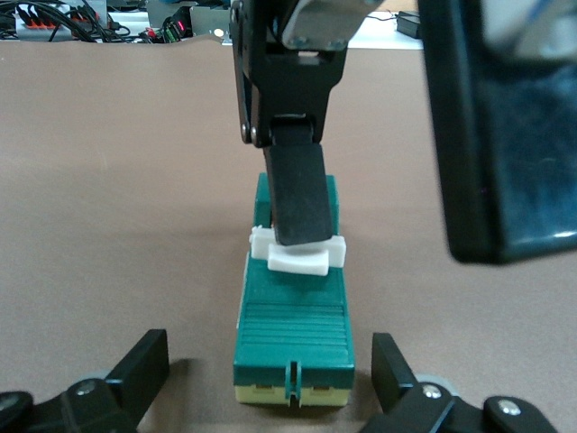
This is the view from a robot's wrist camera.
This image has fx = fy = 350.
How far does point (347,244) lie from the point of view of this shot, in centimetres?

~21.6 centimetres.

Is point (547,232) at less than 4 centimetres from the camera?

No.

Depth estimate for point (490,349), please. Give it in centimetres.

~16.1 centimetres.

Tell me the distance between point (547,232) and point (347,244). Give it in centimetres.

~15.3 centimetres.

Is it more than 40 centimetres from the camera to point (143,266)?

No.

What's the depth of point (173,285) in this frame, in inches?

~7.3 inches.

